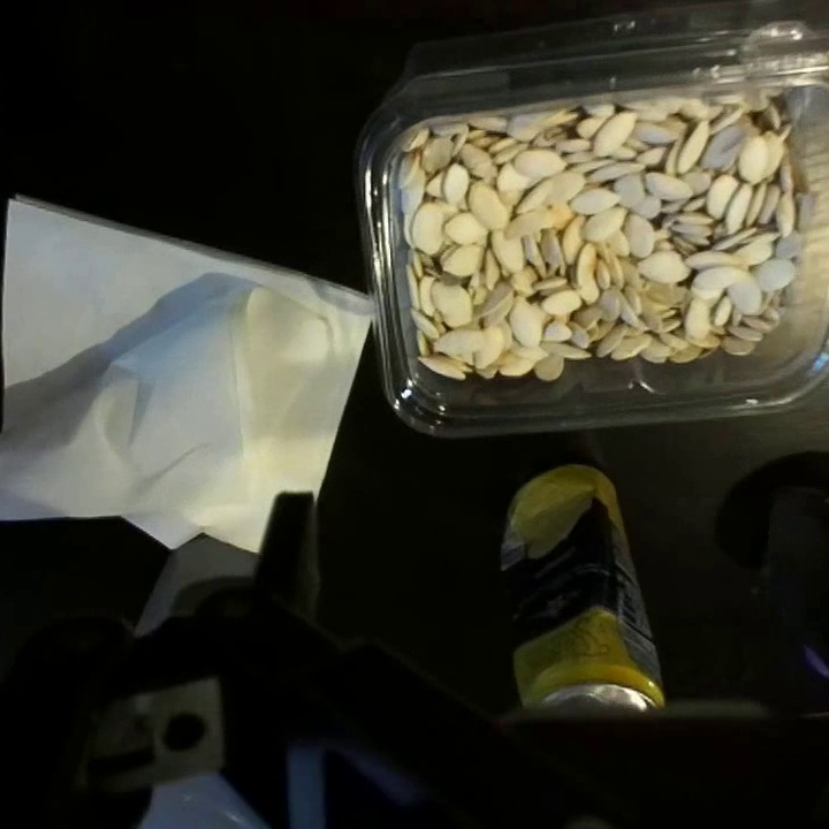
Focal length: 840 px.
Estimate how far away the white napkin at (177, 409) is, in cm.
41.5
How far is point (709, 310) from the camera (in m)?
0.348
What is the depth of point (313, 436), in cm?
43.0
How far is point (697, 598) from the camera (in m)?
0.502
